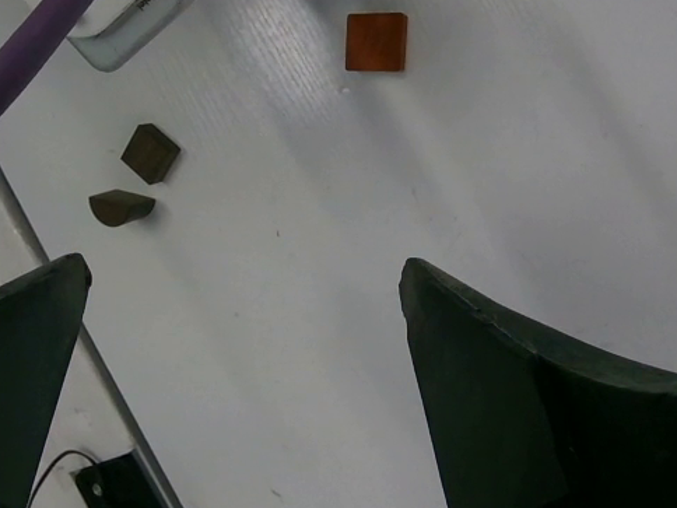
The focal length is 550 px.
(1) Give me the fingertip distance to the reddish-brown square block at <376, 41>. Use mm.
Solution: 187mm
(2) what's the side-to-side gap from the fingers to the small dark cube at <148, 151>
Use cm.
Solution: 7.1cm left
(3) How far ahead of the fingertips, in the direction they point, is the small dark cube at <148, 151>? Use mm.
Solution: 176mm
